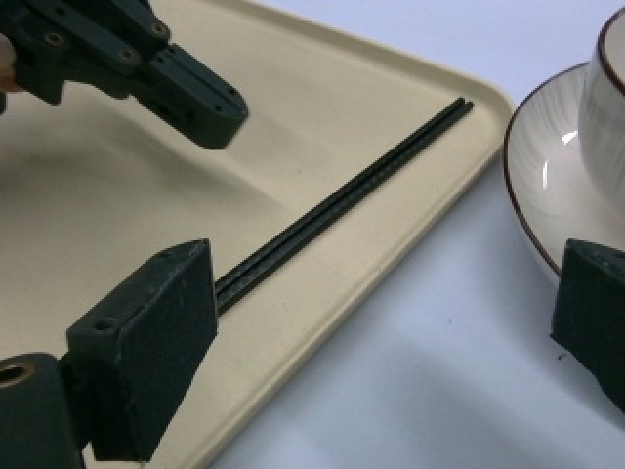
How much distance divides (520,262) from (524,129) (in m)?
0.055

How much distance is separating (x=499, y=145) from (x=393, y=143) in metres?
0.050

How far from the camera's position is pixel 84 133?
25.1cm

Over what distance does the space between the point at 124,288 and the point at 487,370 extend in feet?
0.370

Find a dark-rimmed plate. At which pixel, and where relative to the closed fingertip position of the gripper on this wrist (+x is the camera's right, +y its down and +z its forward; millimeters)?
(538, 167), offset (75, -34, 57)

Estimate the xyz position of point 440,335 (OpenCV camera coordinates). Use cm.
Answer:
(4.5, 3.5, 14.5)

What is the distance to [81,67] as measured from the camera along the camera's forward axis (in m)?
0.159

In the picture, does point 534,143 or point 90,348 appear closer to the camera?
point 90,348

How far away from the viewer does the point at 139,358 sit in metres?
0.068

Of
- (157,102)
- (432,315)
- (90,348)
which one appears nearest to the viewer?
(90,348)

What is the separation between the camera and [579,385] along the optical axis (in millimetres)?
126

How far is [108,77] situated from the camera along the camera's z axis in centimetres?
16.4

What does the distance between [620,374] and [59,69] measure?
0.618ft

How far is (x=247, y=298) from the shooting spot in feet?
0.540

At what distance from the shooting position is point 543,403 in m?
0.125

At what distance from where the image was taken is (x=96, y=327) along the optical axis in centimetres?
6.6

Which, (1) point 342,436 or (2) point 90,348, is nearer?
(2) point 90,348

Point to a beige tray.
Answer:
[81,196]

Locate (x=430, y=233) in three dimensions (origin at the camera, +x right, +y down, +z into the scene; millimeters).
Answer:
(50, 0, 175)
